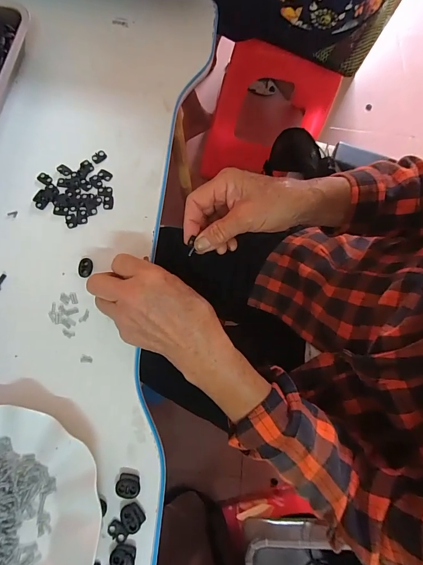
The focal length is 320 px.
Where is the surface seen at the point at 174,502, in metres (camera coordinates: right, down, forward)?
(-0.101, 0.574, 0.874)

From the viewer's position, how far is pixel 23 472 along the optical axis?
284mm

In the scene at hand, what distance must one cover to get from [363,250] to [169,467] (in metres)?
0.729

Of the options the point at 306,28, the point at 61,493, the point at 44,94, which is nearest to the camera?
the point at 61,493

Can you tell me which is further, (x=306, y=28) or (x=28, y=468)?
(x=306, y=28)

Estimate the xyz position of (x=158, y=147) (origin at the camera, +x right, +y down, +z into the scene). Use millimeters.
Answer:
(-68, -172, 392)

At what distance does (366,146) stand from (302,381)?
4.342 ft

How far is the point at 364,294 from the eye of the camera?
1.256 feet

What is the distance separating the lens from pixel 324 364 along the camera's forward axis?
0.389m

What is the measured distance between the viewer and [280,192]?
30.2 cm

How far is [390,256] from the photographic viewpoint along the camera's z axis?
401 millimetres

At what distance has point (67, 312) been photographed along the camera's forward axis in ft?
1.087

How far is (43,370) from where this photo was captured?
0.316 m

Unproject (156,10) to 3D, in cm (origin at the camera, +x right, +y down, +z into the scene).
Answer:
(-8.5, -41.8, 46.2)

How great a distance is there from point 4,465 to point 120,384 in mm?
119

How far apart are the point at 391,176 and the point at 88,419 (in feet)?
1.306

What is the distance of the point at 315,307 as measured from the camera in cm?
41.1

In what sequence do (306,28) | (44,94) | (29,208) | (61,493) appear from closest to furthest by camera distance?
1. (61,493)
2. (29,208)
3. (44,94)
4. (306,28)

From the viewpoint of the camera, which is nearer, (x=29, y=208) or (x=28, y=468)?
(x=28, y=468)

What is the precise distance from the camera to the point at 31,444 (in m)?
0.292

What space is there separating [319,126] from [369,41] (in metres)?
0.202

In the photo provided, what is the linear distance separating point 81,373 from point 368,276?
0.338m

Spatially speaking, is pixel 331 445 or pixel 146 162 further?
pixel 146 162
